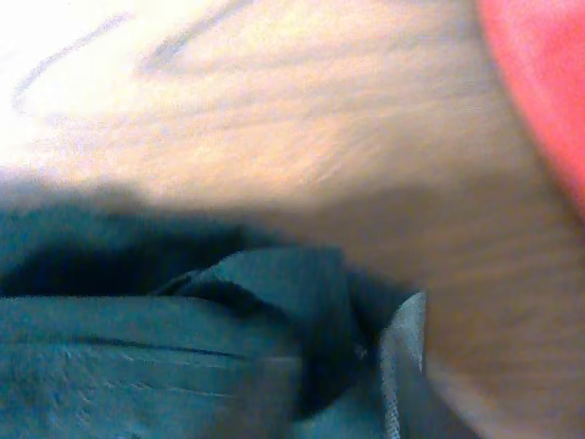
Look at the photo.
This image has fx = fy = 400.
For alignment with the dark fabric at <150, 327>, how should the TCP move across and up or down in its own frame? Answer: 0.076 m left and 0.036 m down
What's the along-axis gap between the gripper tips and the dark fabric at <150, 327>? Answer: 0.054 m
